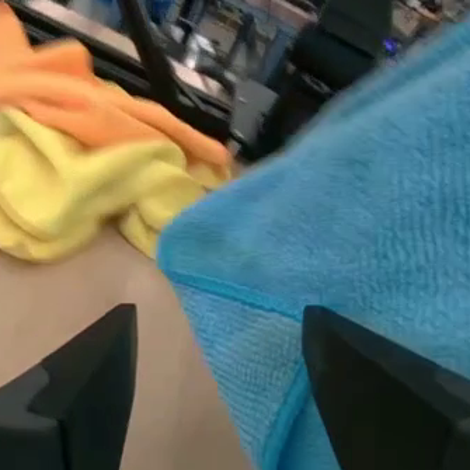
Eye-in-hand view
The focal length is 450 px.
Operator: If you guide a person sharing the camera's view toward the blue cloth at x=460, y=160 by clock directions, with 12 straight ahead, is it closer to 9 o'clock or 3 o'clock?
Options: 9 o'clock | 3 o'clock
Robot: 3 o'clock
Operator: Which side of the blue cloth at x=460, y=160 do I nudge, left or right, so it ends up closer to the middle of the image?
Options: right | left
Robot: right
